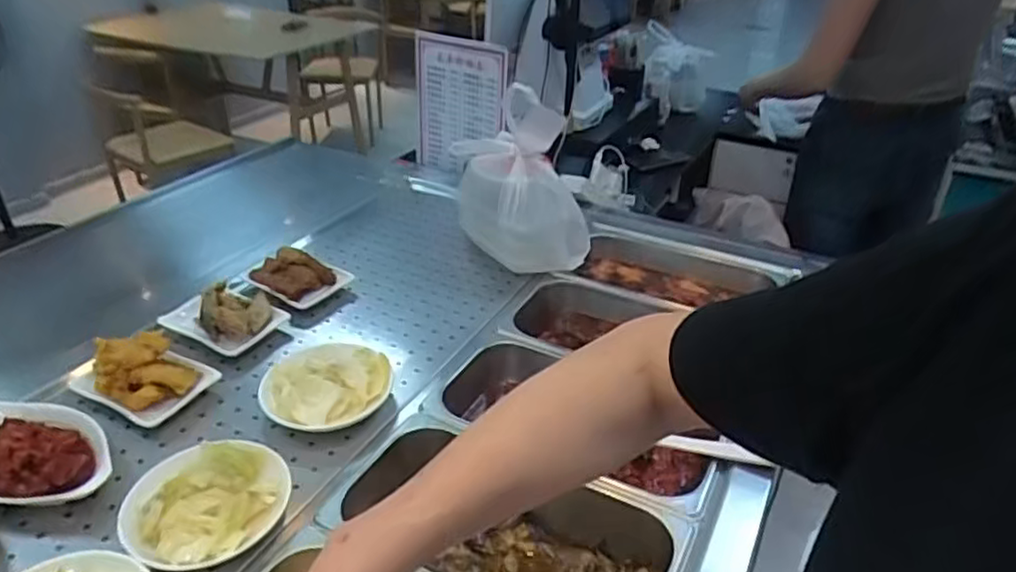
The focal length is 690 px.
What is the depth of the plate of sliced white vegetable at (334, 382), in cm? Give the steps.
Edges: (258, 401), (393, 374)
Physical size ≈ 15.6 cm
Size in the image = √((393 - 258)² + (401 - 374)²) = 138 px
Distance from the camera = focal length × physical size / size in the image = 690 × 15.6 / 138 = 78.0 cm
